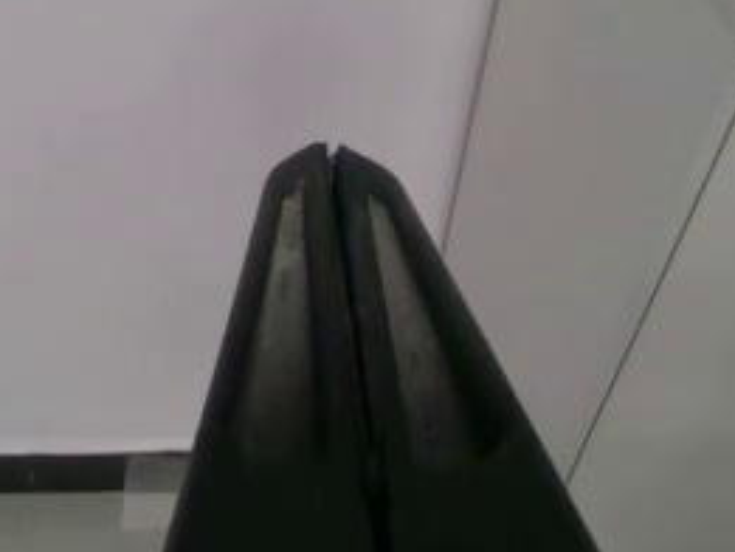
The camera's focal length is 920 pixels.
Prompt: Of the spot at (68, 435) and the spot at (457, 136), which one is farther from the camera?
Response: The spot at (68, 435).

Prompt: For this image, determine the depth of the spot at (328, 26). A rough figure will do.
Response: 70 cm.

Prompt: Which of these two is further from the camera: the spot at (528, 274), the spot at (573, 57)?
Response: The spot at (528, 274).

